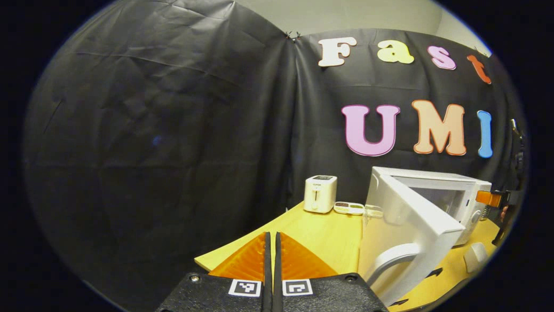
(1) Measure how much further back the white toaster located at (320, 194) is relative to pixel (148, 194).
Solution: 27.4 cm
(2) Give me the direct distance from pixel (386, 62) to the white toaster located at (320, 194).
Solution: 89.2 cm
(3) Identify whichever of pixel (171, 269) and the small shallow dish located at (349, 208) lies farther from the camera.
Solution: the small shallow dish located at (349, 208)
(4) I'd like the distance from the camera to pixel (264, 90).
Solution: 81.2 cm
